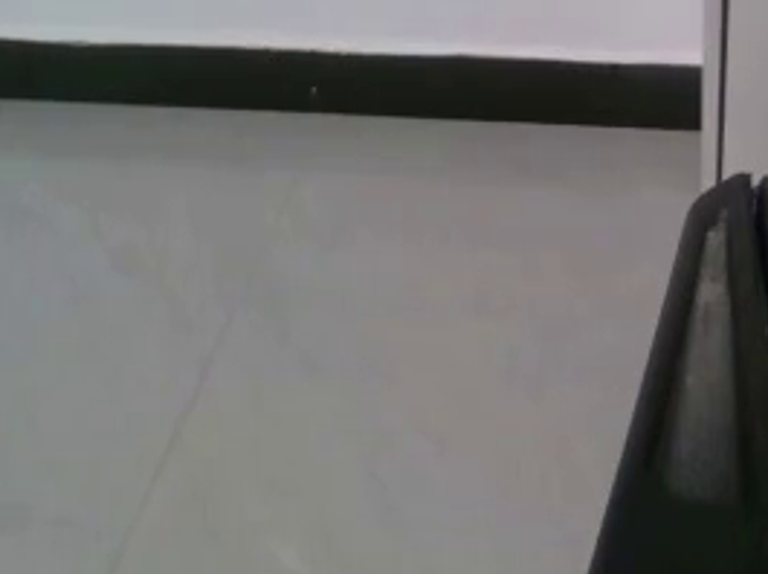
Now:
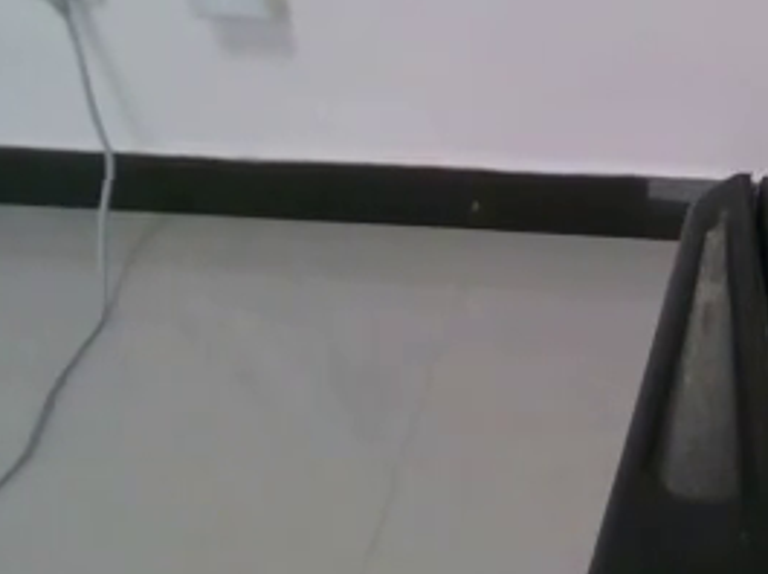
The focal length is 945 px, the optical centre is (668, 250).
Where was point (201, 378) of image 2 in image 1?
[12, 269]
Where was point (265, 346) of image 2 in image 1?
[80, 237]
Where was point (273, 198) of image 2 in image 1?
[97, 83]
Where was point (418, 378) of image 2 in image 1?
[230, 269]
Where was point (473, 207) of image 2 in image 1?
[302, 90]
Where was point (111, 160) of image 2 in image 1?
out of view
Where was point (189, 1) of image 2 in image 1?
out of view
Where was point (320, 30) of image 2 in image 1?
out of view
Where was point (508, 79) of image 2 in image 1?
out of view
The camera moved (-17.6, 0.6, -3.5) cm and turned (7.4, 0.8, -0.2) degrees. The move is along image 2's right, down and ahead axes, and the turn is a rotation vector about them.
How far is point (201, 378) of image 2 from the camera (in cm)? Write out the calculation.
Match in image 1: (12, 269)
Lens distortion: small
Without the rotation = (12, 269) rotated by (-7.4, -0.8, 0.2) degrees = (-15, 391)
Parallax in x = -15 − 201 = -216 px
Pixels from centre = -15 − 668 = -683 px
Depth = (focal length × move right − pixels from centre × move ahead) / parallax = (945 × (-17.6) − (-683) × (-3.5)) / (-216) = (-16632 − 2390.5) / (-216) = -19022.5 / (-216) = 88.1 cm
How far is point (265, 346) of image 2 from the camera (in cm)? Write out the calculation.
Match in image 1: (80, 237)
Lens distortion: small
Without the rotation = (80, 237) rotated by (-7.4, -0.8, 0.2) degrees = (57, 358)
Parallax in x = 57 − 265 = -208 px
Pixels from centre = 57 − 668 = -611 px
Depth = (focal length × move right − pixels from centre × move ahead) / parallax = (945 × (-17.6) − (-611) × (-3.5)) / (-208) = (-16632 − 2138.5) / (-208) = -18770.5 / (-208) = 90.2 cm
